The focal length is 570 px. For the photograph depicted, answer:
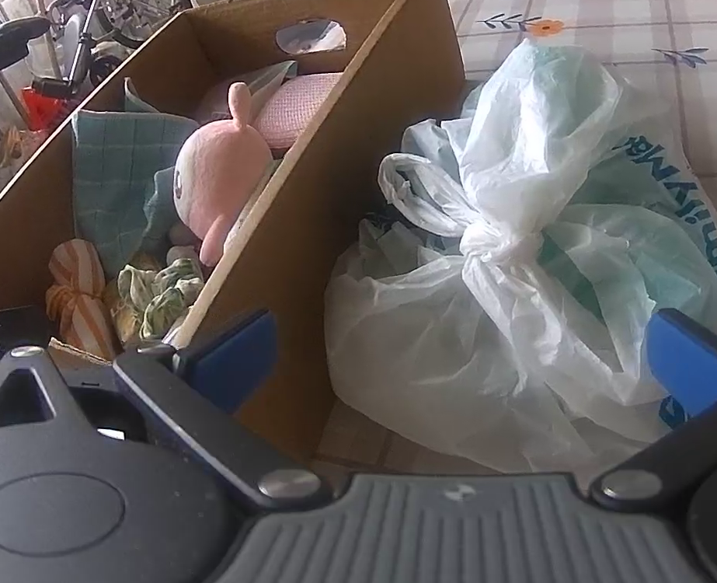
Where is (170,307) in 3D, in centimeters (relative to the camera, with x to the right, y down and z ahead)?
(-10.5, 1.2, 31.6)

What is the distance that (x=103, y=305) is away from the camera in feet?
1.318

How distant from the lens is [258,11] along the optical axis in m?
0.511

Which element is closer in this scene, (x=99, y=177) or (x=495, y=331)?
(x=495, y=331)

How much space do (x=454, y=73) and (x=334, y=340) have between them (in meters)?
0.297

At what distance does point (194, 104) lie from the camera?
0.571 metres

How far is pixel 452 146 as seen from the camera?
10.73 inches

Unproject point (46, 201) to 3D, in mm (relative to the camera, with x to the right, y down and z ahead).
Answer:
(-264, -61, 435)

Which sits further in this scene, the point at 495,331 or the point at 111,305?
the point at 111,305

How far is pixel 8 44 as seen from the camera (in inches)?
65.31

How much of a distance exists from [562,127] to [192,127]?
33.2cm

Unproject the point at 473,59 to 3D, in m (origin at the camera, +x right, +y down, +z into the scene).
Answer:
(0.105, -0.217, 0.508)

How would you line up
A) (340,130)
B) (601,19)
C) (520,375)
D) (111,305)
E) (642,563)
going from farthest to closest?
1. (601,19)
2. (111,305)
3. (340,130)
4. (520,375)
5. (642,563)

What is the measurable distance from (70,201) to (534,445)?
410 millimetres

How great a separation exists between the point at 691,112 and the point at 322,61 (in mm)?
339

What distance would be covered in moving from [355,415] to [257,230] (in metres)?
0.121

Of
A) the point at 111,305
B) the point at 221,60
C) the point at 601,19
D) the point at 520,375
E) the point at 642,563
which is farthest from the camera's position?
the point at 221,60

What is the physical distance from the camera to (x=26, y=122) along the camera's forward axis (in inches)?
82.73

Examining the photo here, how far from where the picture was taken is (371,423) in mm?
315

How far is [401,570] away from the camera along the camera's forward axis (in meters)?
0.050

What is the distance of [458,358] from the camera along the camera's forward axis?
245 millimetres

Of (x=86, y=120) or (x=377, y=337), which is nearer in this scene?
(x=377, y=337)

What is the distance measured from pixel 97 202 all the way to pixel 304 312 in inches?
9.90
